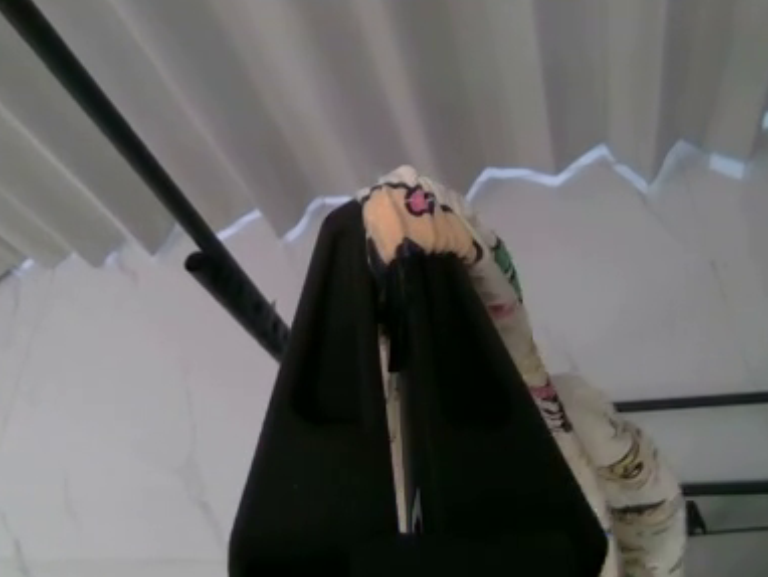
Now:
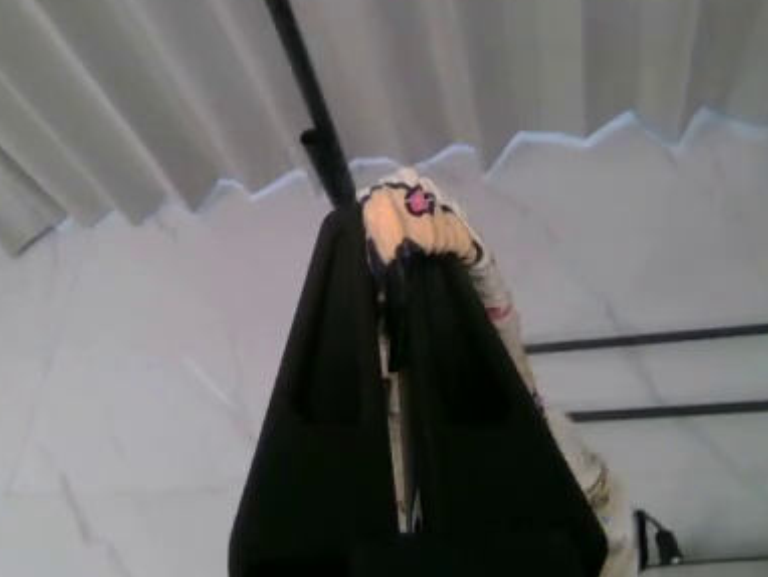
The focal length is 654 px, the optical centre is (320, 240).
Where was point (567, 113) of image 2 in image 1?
[534, 146]
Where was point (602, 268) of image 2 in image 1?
[568, 324]
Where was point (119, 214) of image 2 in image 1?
[78, 257]
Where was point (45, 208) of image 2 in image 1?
[4, 251]
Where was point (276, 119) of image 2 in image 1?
[226, 162]
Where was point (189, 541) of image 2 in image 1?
out of view
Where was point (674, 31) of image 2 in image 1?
[641, 71]
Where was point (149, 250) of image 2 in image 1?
[108, 295]
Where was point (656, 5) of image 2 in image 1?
[620, 44]
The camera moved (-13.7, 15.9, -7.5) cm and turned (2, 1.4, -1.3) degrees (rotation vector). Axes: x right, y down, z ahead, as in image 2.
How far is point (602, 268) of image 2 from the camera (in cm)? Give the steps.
Match in image 1: (568, 324)
Lens distortion: small
Without the rotation = (568, 324) rotated by (-2, -1.4, 1.3) degrees = (549, 352)
Disparity in y = 352 - 268 = 84 px
Pixels from centre = 352 - 240 = 112 px
Depth = (focal length * move down - pixels from centre * move ahead) / disparity = (654 * 15.9 - 112 * (-7.5)) / 84 = (10398.6 - (-840)) / 84 = 11238.6 / 84 = 133.8 cm
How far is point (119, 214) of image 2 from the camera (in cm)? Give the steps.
Match in image 1: (78, 257)
Lens distortion: small
Without the rotation = (78, 257) rotated by (-2, -1.4, 1.3) degrees = (59, 274)
Disparity in x = 59 - 119 = -60 px
Pixels from centre = 59 - 320 = -261 px
Depth = (focal length * move right - pixels from centre * move ahead) / disparity = (654 * (-13.7) - (-261) * (-7.5)) / (-60) = (-8959.8 - 1957.5) / (-60) = -10917.3 / (-60) = 182.0 cm
